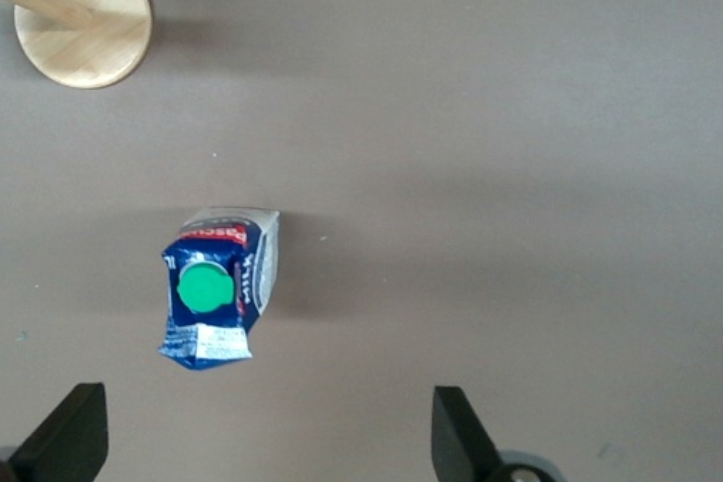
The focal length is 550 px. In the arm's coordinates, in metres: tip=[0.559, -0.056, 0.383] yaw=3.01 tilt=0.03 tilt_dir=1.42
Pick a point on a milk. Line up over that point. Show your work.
Milk: at (211, 303)
Spot straight below the gripper: (294, 227)
Error right in the image: about -0.050 m
Error up in the image: about -0.020 m
Image right, in the arm's axes = (cos(yaw), sin(yaw)) = (cos(3.01), sin(3.01)) = (-0.991, 0.131)
Image up, in the arm's axes = (-sin(yaw), cos(yaw)) = (-0.131, -0.991)
Move = error right * image right + error up * image up = -0.050 * (-0.991, 0.131) + (-0.020) * (-0.131, -0.991) = (0.052, 0.013) m
New position = tip + move = (0.559, -0.056) + (0.052, 0.013) = (0.611, -0.043) m
Distance to move = sqrt(0.052^2 + 0.013^2) = 0.054 m
Lined up already (within 0.02 m)? 0.054 >= 0.02, so no
